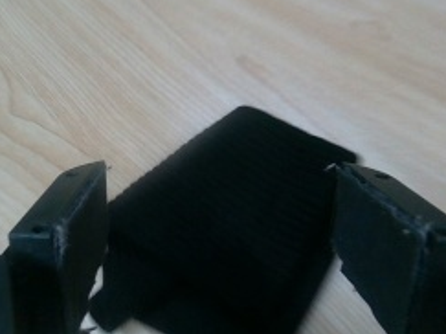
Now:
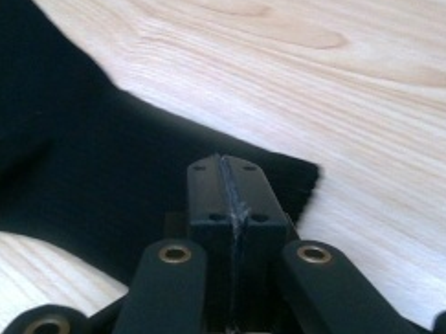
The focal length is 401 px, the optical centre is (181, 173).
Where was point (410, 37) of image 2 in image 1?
out of view
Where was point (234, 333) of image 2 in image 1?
on the gripper
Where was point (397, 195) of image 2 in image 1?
out of view
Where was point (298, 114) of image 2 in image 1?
out of view
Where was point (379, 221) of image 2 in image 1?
out of view
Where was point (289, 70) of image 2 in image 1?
out of view
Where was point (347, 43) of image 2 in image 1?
out of view
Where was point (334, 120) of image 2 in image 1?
out of view
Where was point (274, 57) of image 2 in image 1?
out of view
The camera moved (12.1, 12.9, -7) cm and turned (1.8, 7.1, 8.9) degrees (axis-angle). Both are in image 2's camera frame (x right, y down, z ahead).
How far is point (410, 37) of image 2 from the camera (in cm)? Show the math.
Match in image 1: out of view, so can't triangulate
Estimated depth ≈ 18.4 cm
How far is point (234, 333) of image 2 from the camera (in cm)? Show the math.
Match in image 1: it moves with the camera, so can't triangulate
Estimated depth ≈ 8.1 cm
